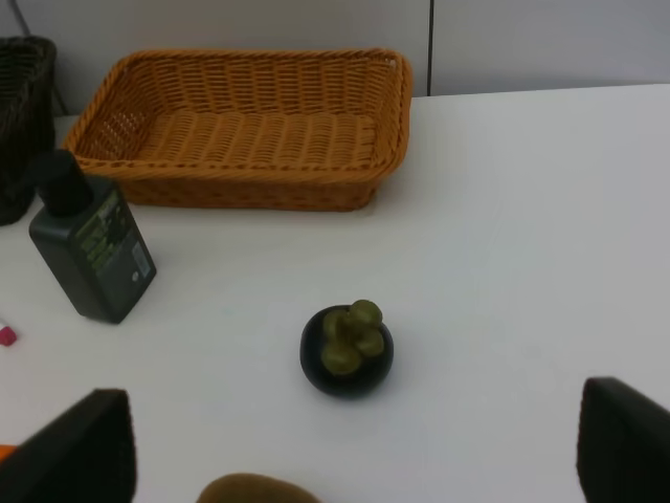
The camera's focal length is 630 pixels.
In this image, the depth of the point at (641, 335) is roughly 17.7 inches.
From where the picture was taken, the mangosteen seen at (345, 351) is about 15.9 inches away.
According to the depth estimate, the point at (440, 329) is 18.5 inches from the camera.
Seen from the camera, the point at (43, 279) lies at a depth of 21.3 inches.
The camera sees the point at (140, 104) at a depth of 27.0 inches.
